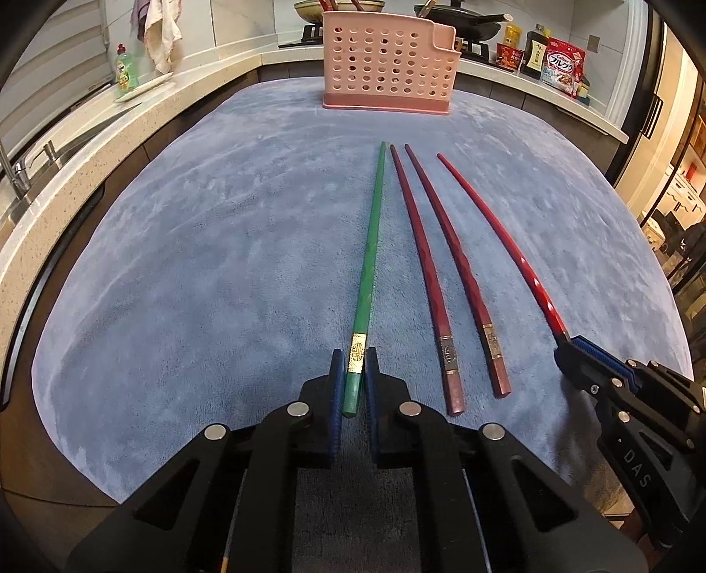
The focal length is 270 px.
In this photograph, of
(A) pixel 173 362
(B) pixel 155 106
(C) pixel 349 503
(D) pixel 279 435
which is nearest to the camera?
(D) pixel 279 435

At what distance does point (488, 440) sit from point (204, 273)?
0.167 m

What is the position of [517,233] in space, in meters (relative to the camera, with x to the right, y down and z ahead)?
(0.129, -0.042, 0.184)

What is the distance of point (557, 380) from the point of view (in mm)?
119

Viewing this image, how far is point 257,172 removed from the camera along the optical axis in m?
0.213

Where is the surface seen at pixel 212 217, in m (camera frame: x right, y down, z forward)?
(-0.106, -0.051, 0.179)

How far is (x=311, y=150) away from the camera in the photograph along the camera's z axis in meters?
0.234

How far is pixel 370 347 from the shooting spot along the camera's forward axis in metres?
0.126

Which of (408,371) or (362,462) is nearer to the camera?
(362,462)

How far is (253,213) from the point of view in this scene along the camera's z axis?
0.598ft

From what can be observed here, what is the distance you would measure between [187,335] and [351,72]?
0.345 metres

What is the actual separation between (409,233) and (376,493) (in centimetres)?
15.2

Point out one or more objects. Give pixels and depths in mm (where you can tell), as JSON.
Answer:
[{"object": "green soap bottle", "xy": [124, 68]}, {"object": "pink perforated utensil holder", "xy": [388, 61], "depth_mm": 256}, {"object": "blue-grey cloth", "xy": [176, 264], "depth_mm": 155}, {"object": "green chopstick", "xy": [370, 246], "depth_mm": 164}]

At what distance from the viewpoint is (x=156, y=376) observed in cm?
11.3

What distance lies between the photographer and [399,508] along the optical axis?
8.7 cm

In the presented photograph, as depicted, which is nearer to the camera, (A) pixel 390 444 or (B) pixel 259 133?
(A) pixel 390 444

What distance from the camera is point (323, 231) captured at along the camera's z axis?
17.3cm

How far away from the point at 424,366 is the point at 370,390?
4.4 centimetres
